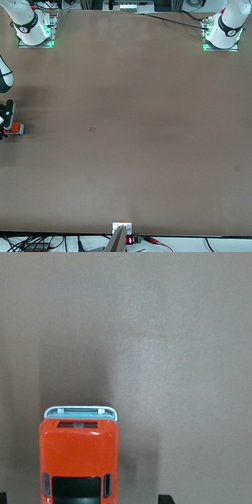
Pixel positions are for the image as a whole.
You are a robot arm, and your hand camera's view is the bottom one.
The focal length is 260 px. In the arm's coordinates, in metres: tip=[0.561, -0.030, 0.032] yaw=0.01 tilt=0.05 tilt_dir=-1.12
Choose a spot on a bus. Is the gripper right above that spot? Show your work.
Bus: at (79, 466)
Going straight down, the gripper lands at: (84, 501)
Gap right in the picture ≈ -0.002 m
Gap up in the picture ≈ 0.031 m
Picture right, in the arm's axes = (cos(yaw), sin(yaw)) = (cos(0.01), sin(0.01)) = (1.000, 0.010)
Picture up, in the arm's axes = (-sin(yaw), cos(yaw)) = (-0.010, 1.000)
Move = gap right * picture right + gap up * picture up = -0.002 * (1.000, 0.010) + 0.031 * (-0.010, 1.000) = (-0.002, 0.031) m
Target = tip + move = (0.561, -0.030) + (-0.002, 0.031) = (0.559, 0.001) m
Distance to move = sqrt((-0.002)^2 + 0.031^2) = 0.031 m
Lined up (within 0.02 m)? 0.031 >= 0.02, so no
